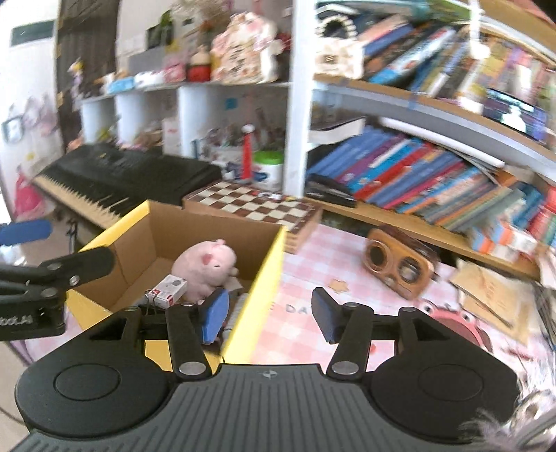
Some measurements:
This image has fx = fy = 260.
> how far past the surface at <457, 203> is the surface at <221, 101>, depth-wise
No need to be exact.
Around 37 centimeters
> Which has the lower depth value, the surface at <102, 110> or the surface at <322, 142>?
The surface at <322, 142>
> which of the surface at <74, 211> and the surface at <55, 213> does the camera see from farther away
The surface at <55, 213>
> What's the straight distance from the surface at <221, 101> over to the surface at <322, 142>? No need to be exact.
Around 52 centimeters
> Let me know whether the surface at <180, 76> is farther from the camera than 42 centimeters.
Yes
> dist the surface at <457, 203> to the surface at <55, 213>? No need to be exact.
Around 285 centimeters
